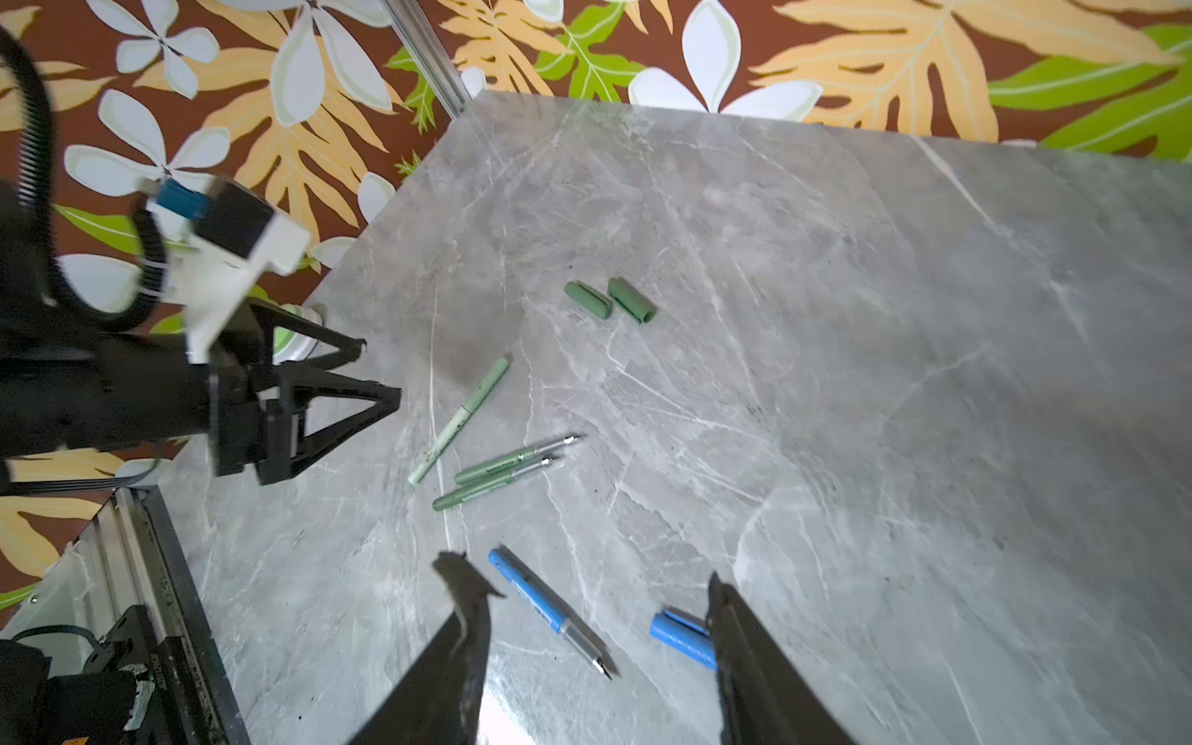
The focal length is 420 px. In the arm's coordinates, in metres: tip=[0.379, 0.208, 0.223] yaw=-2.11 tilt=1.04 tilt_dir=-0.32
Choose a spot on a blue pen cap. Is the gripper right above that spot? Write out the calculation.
Blue pen cap: at (672, 629)
Spot straight below the gripper: (706, 624)
Offset right in the image: about -0.020 m
Offset up in the image: about -0.003 m
Image right, in the arm's axes = (cos(yaw), sin(yaw)) = (cos(-2.11), sin(-2.11)) = (-0.513, -0.858)
Image up, in the arm's axes = (-sin(yaw), cos(yaw)) = (0.858, -0.513)
Move = offset right * image right + offset up * image up = -0.020 * (-0.513, -0.858) + (-0.003) * (0.858, -0.513) = (0.008, 0.019) m
Goal = tip + move = (0.379, 0.208) + (0.008, 0.019) = (0.387, 0.227) m
Length of the move = sqrt(0.008^2 + 0.019^2) = 0.021 m
Lined up (within 0.02 m)? 0.021 >= 0.02, so no
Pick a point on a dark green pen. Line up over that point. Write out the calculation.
Dark green pen: at (519, 456)
Spot straight below the gripper: (706, 624)
Offset right in the image: about -0.139 m
Offset up in the image: about 0.117 m
Image right, in the arm's axes = (cos(yaw), sin(yaw)) = (cos(-2.11), sin(-2.11)) = (-0.513, -0.858)
Image up, in the arm's axes = (-sin(yaw), cos(yaw)) = (0.858, -0.513)
Move = offset right * image right + offset up * image up = -0.139 * (-0.513, -0.858) + 0.117 * (0.858, -0.513) = (0.172, 0.059) m
Goal = tip + move = (0.379, 0.208) + (0.172, 0.059) = (0.551, 0.267) m
Length of the move = sqrt(0.172^2 + 0.059^2) = 0.182 m
Lined up before moving (within 0.02 m)? 0.182 >= 0.02, so no
